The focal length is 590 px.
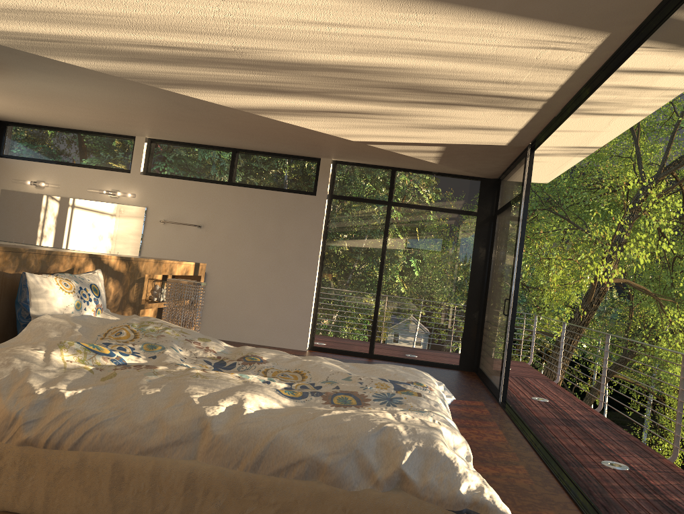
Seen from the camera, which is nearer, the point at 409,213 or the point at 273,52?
the point at 273,52

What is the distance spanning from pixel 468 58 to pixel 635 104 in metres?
1.78

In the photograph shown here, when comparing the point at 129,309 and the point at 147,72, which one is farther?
the point at 129,309

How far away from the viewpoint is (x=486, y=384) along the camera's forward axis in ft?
21.2

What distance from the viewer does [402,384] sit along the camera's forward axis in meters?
2.54

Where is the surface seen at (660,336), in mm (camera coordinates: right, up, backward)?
(5946, -1489, -10760)

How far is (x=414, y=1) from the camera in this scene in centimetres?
266

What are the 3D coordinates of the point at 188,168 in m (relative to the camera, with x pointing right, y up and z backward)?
(-2.01, 1.16, -7.96)

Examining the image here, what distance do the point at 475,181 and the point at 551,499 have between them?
506 centimetres

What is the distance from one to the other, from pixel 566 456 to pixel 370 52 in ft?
9.51

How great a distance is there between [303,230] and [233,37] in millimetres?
4689

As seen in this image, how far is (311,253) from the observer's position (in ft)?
25.1

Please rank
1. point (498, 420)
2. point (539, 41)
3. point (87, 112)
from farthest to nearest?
point (87, 112), point (498, 420), point (539, 41)

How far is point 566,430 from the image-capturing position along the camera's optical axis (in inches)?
186

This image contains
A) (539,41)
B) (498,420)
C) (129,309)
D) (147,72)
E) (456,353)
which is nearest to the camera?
(539,41)

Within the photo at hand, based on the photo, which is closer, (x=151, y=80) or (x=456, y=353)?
(x=151, y=80)

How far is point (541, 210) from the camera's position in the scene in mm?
12268

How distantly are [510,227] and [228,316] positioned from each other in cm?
374

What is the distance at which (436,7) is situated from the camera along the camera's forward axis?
2714 mm

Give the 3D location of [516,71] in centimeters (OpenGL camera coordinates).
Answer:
(107, 114, -357)

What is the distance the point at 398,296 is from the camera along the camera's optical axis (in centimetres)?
763

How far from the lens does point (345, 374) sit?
104 inches

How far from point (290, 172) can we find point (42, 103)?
3.05 metres
